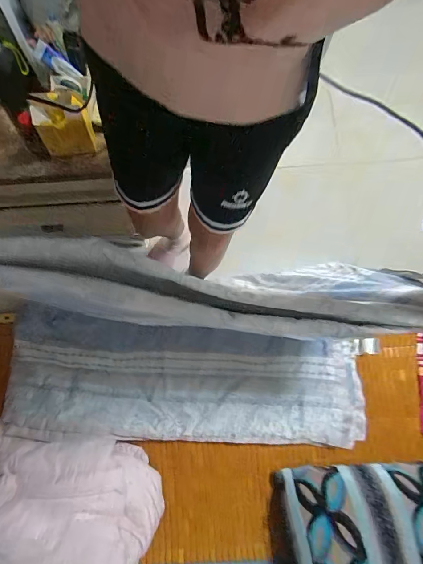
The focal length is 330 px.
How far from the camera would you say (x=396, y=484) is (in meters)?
0.745

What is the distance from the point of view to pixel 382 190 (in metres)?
1.451

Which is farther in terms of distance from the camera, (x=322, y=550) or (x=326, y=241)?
(x=326, y=241)

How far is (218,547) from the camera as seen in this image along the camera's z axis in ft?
2.462

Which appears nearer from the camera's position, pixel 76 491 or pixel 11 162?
pixel 76 491

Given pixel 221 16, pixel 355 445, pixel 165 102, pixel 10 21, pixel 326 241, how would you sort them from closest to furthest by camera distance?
pixel 221 16
pixel 165 102
pixel 10 21
pixel 355 445
pixel 326 241

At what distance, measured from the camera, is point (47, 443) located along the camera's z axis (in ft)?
2.483

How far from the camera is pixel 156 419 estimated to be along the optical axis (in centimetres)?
80.7

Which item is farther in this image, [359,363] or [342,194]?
[342,194]

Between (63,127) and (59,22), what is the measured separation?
21.6cm

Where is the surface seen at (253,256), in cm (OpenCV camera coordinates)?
(20.1, -10.8, 172.5)

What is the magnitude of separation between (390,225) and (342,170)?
0.340 m

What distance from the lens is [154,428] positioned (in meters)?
0.792

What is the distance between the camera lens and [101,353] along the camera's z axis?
0.919 metres

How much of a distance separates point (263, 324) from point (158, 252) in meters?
0.735

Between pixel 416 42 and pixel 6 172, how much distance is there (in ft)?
3.188

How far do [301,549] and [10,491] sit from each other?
69.6 centimetres

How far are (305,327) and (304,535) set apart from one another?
0.498 meters

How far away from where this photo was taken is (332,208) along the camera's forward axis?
1580mm

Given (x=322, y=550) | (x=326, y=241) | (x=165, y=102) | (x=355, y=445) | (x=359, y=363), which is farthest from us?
(x=326, y=241)

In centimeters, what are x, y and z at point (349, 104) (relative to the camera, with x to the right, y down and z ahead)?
(54.9, -69.7, 154.7)

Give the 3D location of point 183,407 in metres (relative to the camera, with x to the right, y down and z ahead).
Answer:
(-0.077, 0.343, 0.834)

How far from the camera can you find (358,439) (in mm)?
875
